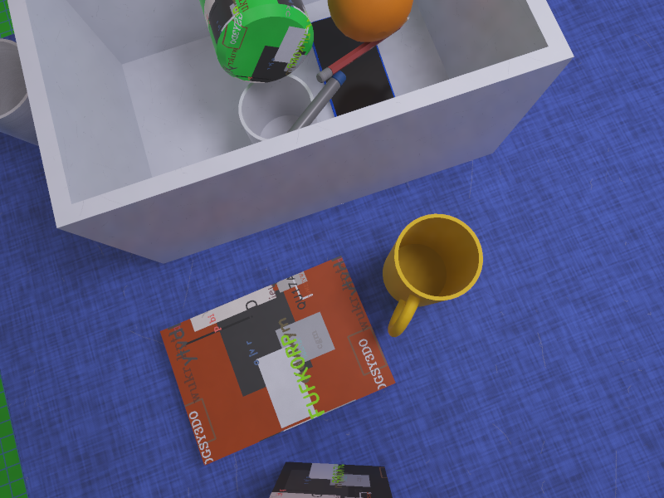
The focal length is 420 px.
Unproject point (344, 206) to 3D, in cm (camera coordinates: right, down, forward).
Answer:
(1.4, -4.7, 46.0)

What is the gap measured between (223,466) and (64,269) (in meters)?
0.271

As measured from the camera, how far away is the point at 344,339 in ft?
1.345

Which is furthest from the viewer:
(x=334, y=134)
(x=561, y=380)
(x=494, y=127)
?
(x=561, y=380)

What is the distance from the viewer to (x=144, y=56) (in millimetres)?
497

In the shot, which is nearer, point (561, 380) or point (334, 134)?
point (334, 134)

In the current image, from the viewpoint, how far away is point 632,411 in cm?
41.2

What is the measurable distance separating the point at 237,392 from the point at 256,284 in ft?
0.360

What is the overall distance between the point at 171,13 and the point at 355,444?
19.25 inches

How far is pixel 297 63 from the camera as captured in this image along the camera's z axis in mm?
378

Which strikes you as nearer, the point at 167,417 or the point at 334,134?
the point at 334,134

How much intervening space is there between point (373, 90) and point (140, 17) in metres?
0.259

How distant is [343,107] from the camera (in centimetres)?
46.9

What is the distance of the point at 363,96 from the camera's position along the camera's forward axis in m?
0.470

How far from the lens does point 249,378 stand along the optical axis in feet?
1.335

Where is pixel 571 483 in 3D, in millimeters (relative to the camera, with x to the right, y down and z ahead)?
(229, 224, 403)

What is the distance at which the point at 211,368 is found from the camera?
1.345 ft

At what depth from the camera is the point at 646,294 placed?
0.432 m

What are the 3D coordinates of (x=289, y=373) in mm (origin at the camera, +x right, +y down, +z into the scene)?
(-41, 120, 406)

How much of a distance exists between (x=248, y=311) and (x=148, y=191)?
0.169 metres

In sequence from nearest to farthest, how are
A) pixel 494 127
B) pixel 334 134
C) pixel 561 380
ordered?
pixel 334 134, pixel 494 127, pixel 561 380

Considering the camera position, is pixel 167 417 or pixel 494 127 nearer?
pixel 494 127

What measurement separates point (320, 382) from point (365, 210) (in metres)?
0.185
